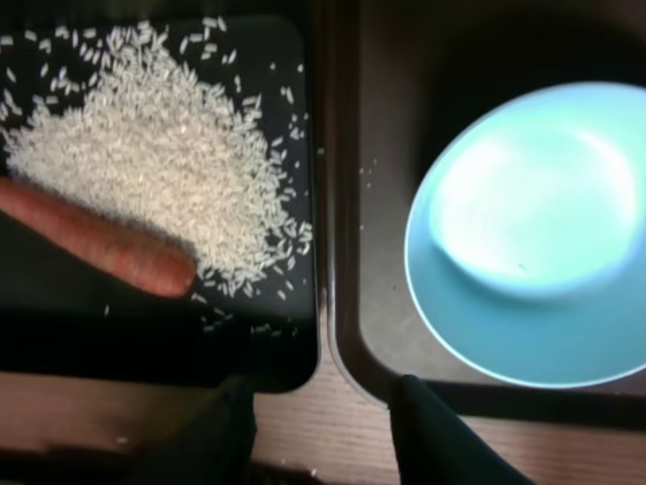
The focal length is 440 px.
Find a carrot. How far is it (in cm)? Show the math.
Position in the image: (144, 260)
Edge pixels: (72, 253), (88, 212)
Apparent span = sqrt((88 - 72)**2 + (253 - 212)**2) = 44 px
True span ~ 2.3 cm
Depth = focal length * true span / apparent span = 440 * 2.3 / 44 = 23.0 cm
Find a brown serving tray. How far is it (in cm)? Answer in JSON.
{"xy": [431, 59], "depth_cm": 19.3}
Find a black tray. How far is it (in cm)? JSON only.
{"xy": [37, 329], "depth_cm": 27.5}
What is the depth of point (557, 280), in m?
0.211
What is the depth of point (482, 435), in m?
0.248
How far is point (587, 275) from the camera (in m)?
0.207
